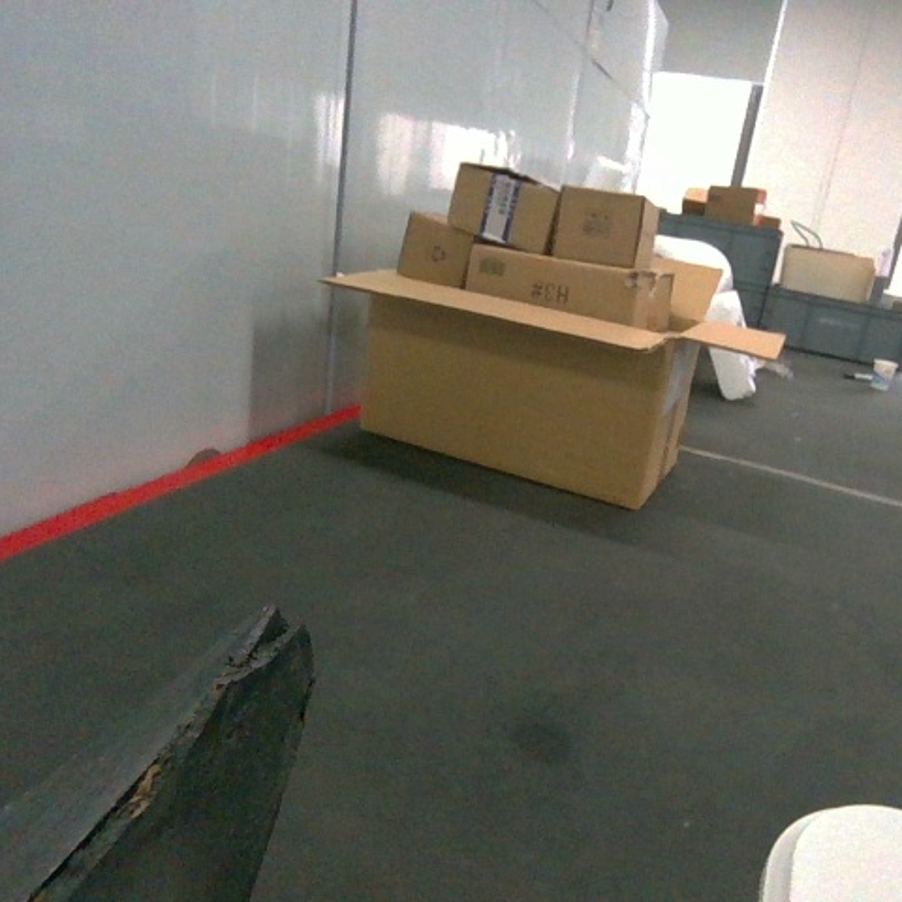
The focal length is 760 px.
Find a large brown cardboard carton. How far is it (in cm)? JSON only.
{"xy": [606, 226], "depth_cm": 105.1}
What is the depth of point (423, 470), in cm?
108.4
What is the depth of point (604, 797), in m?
0.536
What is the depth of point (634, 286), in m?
1.003
